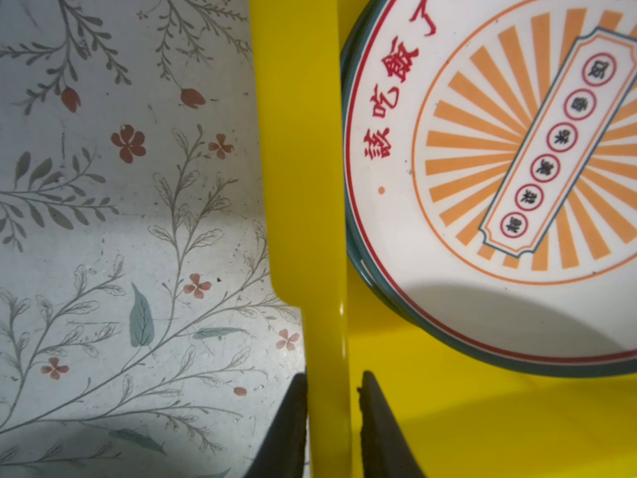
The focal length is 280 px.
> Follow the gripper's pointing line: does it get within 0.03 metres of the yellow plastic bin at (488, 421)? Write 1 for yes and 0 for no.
0
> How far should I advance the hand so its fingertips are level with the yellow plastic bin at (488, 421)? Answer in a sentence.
The approach depth from the fingertips to the yellow plastic bin at (488, 421) is about 0.008 metres.
